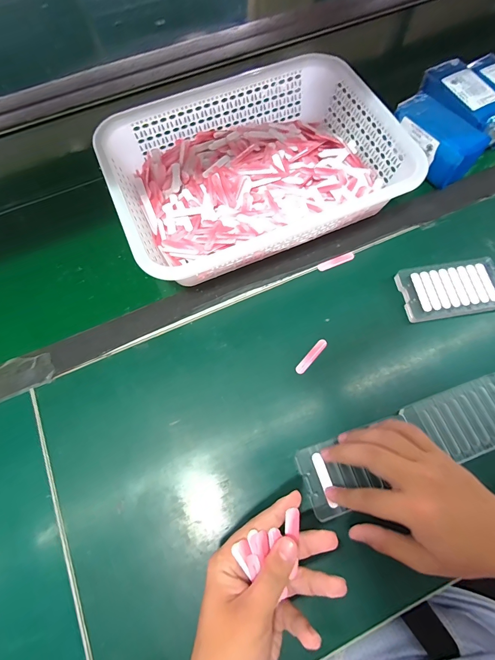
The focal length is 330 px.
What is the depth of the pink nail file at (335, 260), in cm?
42.5
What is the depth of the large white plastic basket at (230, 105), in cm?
43.6
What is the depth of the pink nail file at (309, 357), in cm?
38.0
